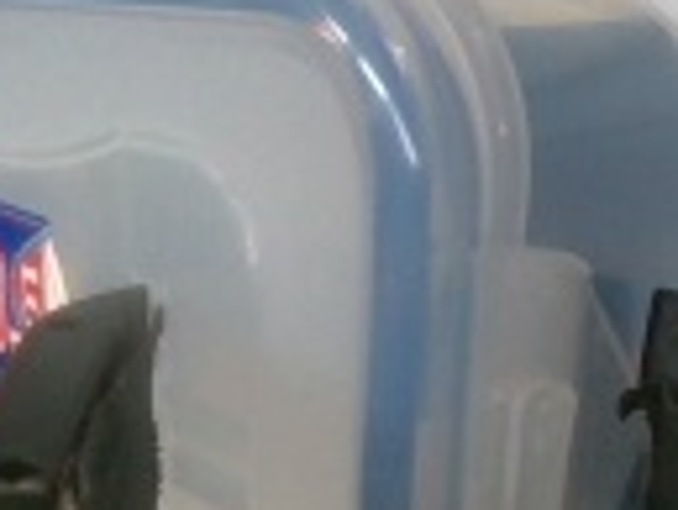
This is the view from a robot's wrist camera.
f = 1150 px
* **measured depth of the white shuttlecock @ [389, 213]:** not in frame
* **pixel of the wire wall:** not in the image
* **depth of the side latch:** 9 centimeters
* **depth of the point at [601, 486]:** 11 centimeters
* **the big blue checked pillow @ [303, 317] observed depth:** not in frame
* **container (x, y):** [275, 228]
